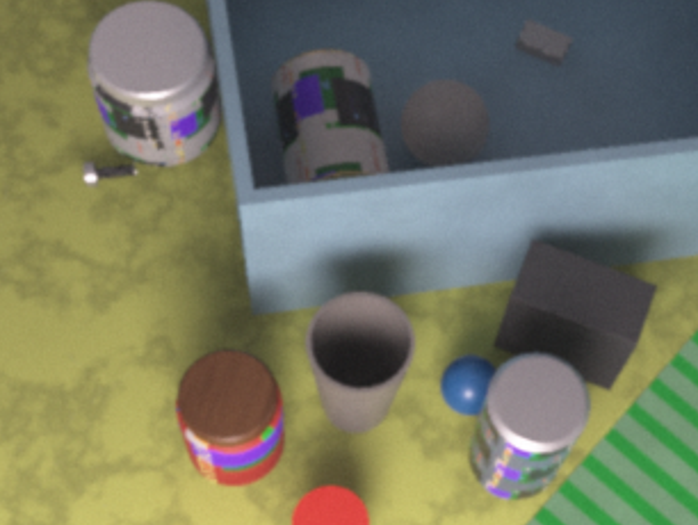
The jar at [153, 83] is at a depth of 93.0 centimeters.
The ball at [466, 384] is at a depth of 89.8 centimeters.
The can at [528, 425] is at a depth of 80.1 centimeters.
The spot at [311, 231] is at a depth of 85.4 centimeters.
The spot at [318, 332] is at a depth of 85.3 centimeters.
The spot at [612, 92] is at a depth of 104.8 centimeters.
